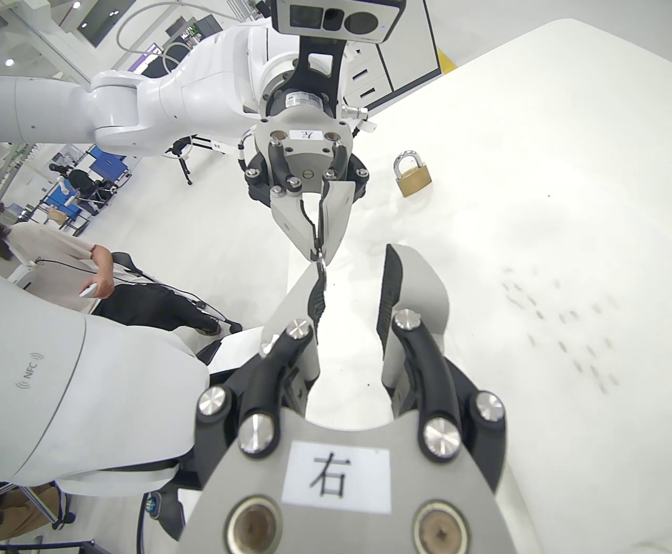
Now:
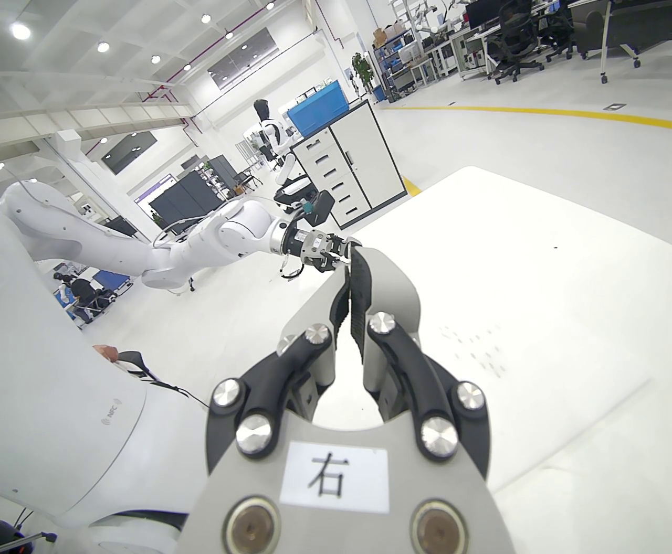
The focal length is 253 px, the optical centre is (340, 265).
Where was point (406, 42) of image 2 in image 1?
out of view
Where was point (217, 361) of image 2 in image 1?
[220, 262]
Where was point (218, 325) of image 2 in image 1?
[220, 225]
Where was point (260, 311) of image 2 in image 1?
[262, 213]
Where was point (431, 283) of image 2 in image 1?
[497, 207]
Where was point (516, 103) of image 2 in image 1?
out of view
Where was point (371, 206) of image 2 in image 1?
[393, 89]
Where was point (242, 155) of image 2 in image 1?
[235, 14]
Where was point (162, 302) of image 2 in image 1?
[163, 198]
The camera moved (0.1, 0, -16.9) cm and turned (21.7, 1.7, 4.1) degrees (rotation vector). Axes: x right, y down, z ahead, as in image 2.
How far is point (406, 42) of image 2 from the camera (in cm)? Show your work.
In image 1: out of view, so can't triangulate
Estimated depth ≈ 510.1 cm
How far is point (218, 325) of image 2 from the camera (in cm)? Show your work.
In image 1: (220, 225)
Lens distortion: small
Without the rotation = (220, 225) rotated by (-21.7, -1.7, -4.1) degrees = (209, 332)
Disparity in x = 209 − 218 = -9 px, too small to triangulate
Estimated depth ≈ 263.4 cm
